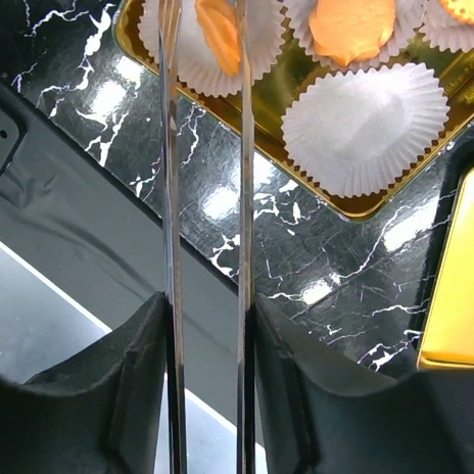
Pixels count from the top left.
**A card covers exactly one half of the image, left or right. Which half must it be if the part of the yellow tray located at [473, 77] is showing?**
left

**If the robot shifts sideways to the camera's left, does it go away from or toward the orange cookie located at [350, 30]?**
away from

